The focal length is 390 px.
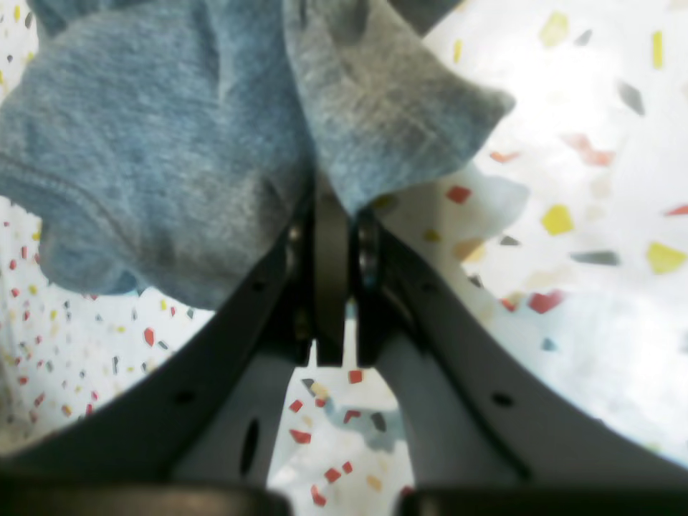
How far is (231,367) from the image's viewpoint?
0.064 m

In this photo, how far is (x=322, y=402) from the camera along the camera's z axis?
0.212 metres

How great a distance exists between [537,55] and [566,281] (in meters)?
0.087

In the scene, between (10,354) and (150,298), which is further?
(10,354)

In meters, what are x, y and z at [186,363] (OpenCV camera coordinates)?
(-0.026, 0.018, 0.065)

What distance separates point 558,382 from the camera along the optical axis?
0.523ft

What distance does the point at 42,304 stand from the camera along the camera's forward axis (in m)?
0.328

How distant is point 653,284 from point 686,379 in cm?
3.6

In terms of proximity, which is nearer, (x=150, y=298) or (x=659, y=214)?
(x=659, y=214)

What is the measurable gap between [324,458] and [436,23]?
0.221 meters

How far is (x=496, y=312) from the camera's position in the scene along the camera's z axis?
167mm

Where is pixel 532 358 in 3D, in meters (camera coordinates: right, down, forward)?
(0.078, 0.042, 0.163)

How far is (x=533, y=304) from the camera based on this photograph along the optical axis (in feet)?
0.524

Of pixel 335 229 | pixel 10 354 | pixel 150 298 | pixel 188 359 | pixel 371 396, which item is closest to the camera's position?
pixel 188 359

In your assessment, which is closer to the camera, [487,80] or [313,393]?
[487,80]

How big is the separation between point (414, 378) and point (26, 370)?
0.416 metres

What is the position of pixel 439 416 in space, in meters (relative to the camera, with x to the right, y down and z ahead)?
(0.017, 0.028, 0.068)

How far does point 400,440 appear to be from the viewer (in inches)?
7.68

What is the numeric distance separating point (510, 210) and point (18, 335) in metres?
0.421

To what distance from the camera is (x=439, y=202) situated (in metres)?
0.172

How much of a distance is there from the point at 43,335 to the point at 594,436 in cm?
40.8

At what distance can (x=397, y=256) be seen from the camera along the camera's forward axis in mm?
94

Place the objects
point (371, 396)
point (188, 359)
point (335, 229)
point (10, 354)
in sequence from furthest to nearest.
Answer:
1. point (10, 354)
2. point (371, 396)
3. point (335, 229)
4. point (188, 359)
